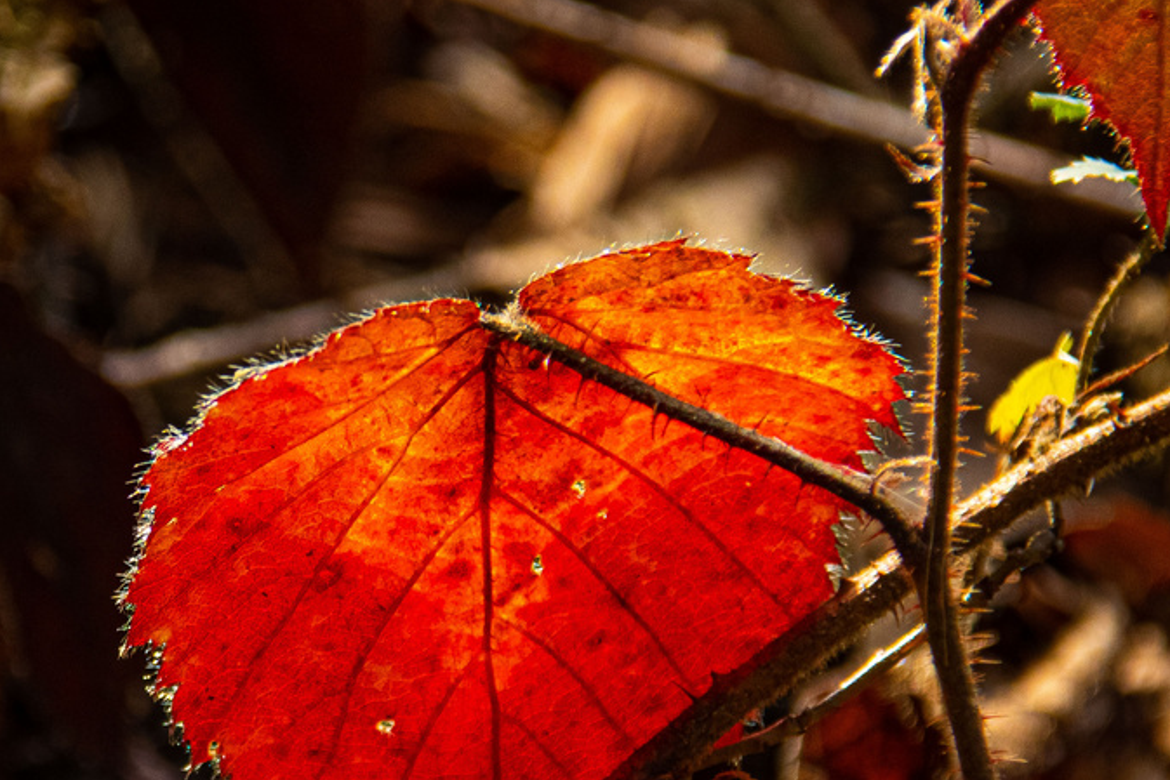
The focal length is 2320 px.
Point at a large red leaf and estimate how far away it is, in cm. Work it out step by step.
Position in the image: (489, 568)
Edge pixels: (219, 772), (833, 304)
Span in the image = √((833 - 219)² + (772 - 304)²) = 772 px
Real span ≈ 6.6 cm
Distance = focal length × real span / span in the image = 2320 × 6.6 / 772 = 19.8 cm
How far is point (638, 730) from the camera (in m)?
0.20
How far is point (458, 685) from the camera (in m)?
0.20
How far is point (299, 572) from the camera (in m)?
0.20
